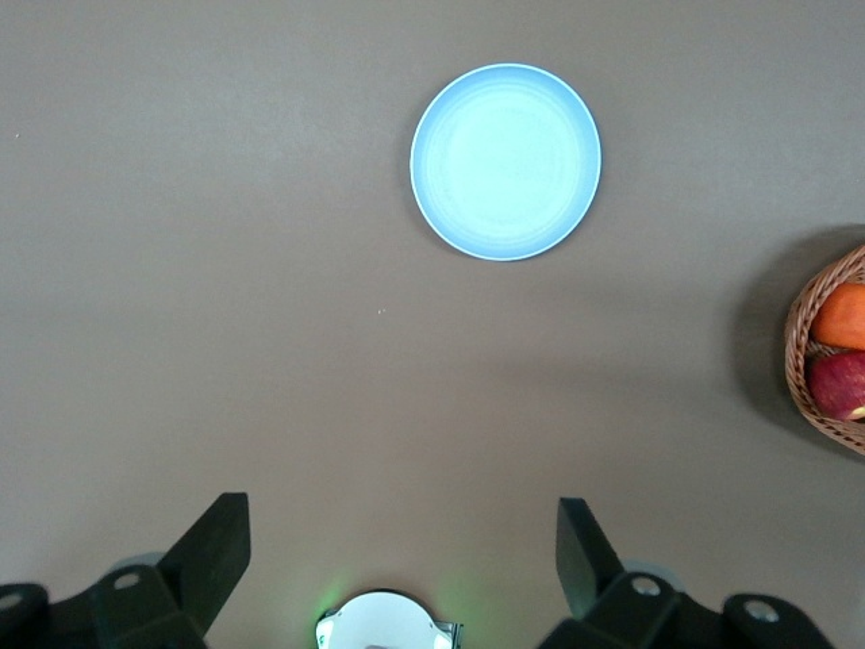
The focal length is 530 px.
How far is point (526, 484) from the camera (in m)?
0.665
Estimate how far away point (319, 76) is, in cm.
55.8
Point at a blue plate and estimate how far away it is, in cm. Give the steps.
Pixel: (507, 161)
Edge pixels: (506, 64), (506, 261)
Apparent span = 261 - 64 = 197 px
Actual span ≈ 20.1 cm
Depth = focal length × actual span / apparent span = 530 × 20.1 / 197 = 54.1 cm
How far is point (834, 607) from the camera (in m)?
0.684
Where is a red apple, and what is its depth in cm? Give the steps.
Pixel: (841, 383)
Edge pixels: (835, 353), (835, 419)
Apparent span = 419 - 353 = 66 px
Actual span ≈ 6.9 cm
Depth = focal length × actual span / apparent span = 530 × 6.9 / 66 = 55.4 cm
